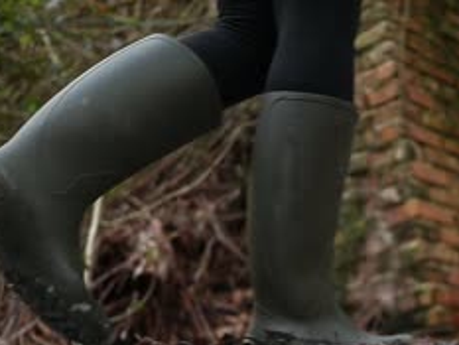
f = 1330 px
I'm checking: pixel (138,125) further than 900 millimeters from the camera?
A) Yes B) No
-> A
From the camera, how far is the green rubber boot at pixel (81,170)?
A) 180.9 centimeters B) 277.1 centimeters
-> A
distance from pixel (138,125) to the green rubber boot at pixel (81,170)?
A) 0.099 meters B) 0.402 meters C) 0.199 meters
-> A
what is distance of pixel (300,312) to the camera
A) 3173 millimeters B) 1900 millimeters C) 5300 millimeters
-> B
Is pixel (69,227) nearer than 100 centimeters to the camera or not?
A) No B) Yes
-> A
